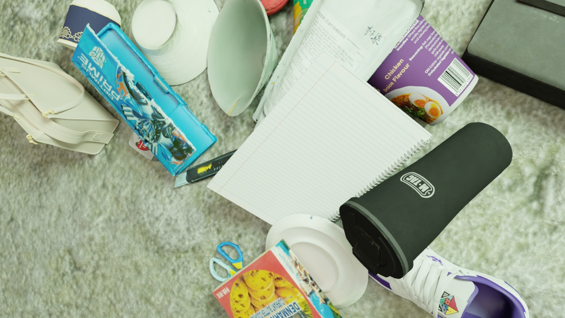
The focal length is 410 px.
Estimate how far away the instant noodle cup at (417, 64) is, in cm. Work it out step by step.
Edge pixels: (393, 48), (460, 103)
True span across the line of sight ~ 11.3 cm
Span in pixels = sqrt((460 - 393)**2 + (103 - 48)**2) = 87 px
Depth = focal length * true span / span in pixels = 410 * 11.3 / 87 = 53.3 cm
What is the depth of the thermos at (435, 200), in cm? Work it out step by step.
Edge pixels: (356, 258), (489, 125)
True span across the line of sight ~ 23.0 cm
Span in pixels = sqrt((489 - 356)**2 + (258 - 125)**2) = 188 px
Depth = focal length * true span / span in pixels = 410 * 23.0 / 188 = 50.2 cm
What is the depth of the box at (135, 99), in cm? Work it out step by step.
Edge pixels: (83, 31), (196, 159)
True span across the line of sight ~ 26.0 cm
Span in pixels = sqrt((196 - 83)**2 + (159 - 31)**2) = 171 px
Depth = focal length * true span / span in pixels = 410 * 26.0 / 171 = 62.3 cm
